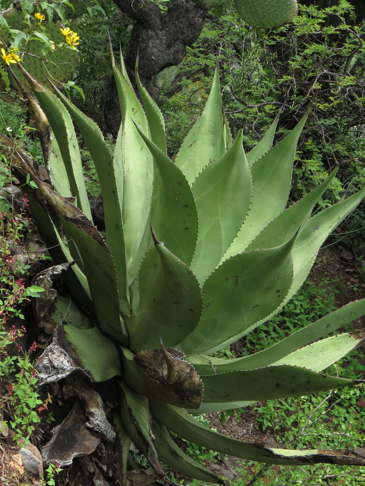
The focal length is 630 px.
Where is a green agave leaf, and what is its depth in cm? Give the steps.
Pixel: (108, 192)
Edge pixels: (49, 81), (127, 312)
Size in the image = sqrt((127 - 49)^2 + (312 - 81)^2) = 244 px
Physical size: about 91.8 cm
Depth = focal length * physical size / size in the image = 630 * 91.8 / 244 = 237.0 cm
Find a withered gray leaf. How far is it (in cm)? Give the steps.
Pixel: (172, 372)
Edge pixels: (141, 351), (202, 397)
Size in the image = sqrt((202 - 141)^2 + (397 - 351)^2) = 76 px
Physical size: about 26.1 cm
Depth = focal length * physical size / size in the image = 630 * 26.1 / 76 = 216.4 cm
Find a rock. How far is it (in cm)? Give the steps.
Pixel: (31, 459)
Edge pixels: (24, 444), (39, 475)
Size in the image = sqrt((39 - 24)^2 + (475 - 444)^2) = 34 px
Physical size: about 11.1 cm
Depth = focal length * physical size / size in the image = 630 * 11.1 / 34 = 205.7 cm
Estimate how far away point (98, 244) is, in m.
2.221
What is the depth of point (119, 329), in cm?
251.8
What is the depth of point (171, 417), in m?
2.601
